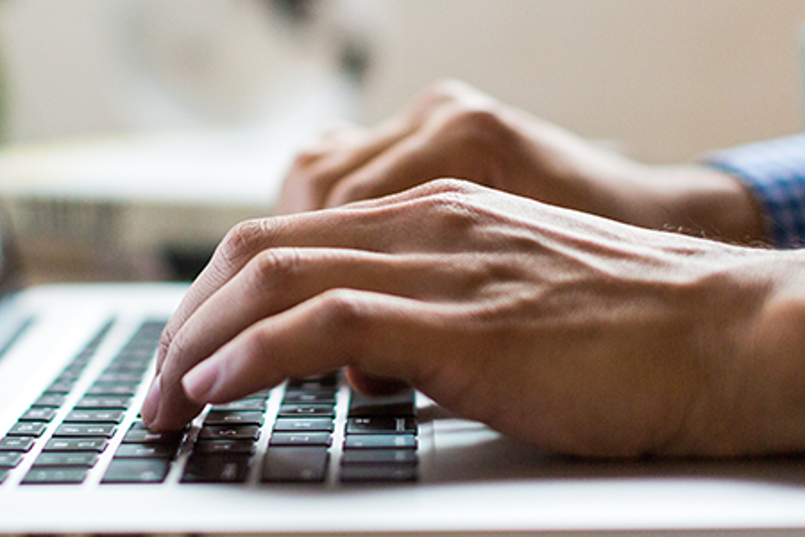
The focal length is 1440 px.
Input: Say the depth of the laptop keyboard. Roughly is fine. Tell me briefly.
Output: It's about 32 centimeters away.
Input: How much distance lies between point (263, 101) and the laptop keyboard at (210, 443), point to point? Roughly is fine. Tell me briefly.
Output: Somewhere around 37 centimeters.
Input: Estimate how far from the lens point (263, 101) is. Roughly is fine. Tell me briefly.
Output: Somewhere near 67 centimeters.
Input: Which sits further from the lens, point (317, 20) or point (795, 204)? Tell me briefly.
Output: I think point (317, 20).
